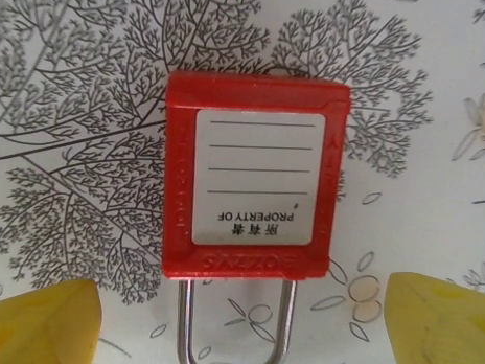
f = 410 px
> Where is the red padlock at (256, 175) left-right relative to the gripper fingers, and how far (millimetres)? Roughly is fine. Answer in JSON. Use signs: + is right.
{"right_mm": 3}
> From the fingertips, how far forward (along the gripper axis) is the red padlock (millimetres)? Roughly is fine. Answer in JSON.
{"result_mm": 6}
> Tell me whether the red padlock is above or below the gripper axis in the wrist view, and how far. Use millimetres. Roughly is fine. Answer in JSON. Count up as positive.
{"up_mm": 29}
